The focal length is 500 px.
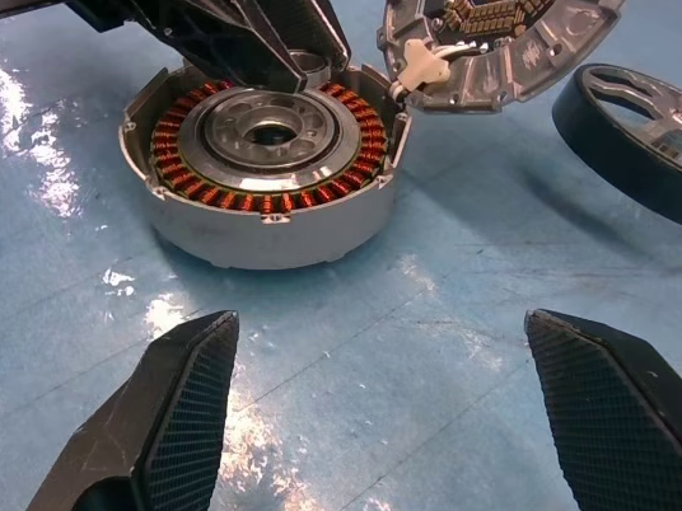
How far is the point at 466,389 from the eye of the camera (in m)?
0.142

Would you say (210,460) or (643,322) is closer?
(210,460)

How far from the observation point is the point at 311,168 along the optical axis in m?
0.157

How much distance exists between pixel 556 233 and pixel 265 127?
0.110 m

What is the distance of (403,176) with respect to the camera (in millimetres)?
197

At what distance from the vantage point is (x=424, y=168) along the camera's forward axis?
0.201 metres

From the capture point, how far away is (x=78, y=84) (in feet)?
0.759

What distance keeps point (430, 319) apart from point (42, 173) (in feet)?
0.518

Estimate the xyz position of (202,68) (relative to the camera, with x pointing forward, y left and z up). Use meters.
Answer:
(0.149, 0.041, 0.055)

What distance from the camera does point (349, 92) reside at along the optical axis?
0.617ft

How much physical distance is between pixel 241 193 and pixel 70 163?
0.092 meters

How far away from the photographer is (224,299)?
0.159 metres

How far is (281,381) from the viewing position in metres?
0.142

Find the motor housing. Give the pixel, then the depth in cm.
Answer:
(264, 155), 16.2 cm

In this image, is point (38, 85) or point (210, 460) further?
point (38, 85)

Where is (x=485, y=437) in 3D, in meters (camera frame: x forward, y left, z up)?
(0.133, -0.038, -0.049)

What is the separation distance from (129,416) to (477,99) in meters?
0.132
